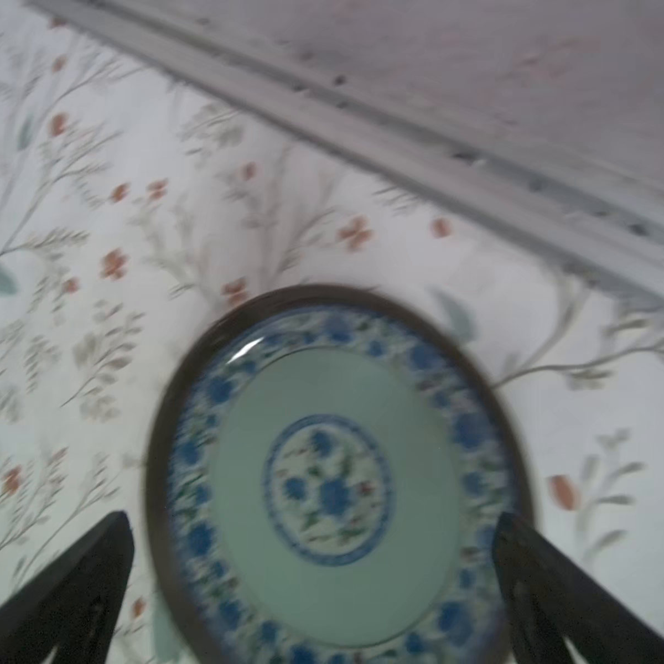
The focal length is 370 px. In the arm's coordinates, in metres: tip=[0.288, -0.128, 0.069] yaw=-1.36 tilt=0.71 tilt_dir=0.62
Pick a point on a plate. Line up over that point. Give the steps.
Plate: at (332, 488)
Going straight down, the gripper lands at: (362, 487)
Offset right in the image: about -0.011 m
Offset up in the image: about -0.001 m
Image right, in the arm's axes = (cos(yaw), sin(yaw)) = (cos(-1.36), sin(-1.36)) = (0.209, -0.978)
Image up, in the arm's axes = (-sin(yaw), cos(yaw)) = (0.978, 0.209)
Move = offset right * image right + offset up * image up = -0.011 * (0.209, -0.978) + (-0.001) * (0.978, 0.209) = (-0.003, 0.011) m
Goal = tip + move = (0.288, -0.128) + (-0.003, 0.011) = (0.285, -0.117) m
Length of the move = sqrt((-0.003)^2 + 0.011^2) = 0.011 m
Lined up before the move (within 0.02 m)? 0.011 < 0.02, so yes
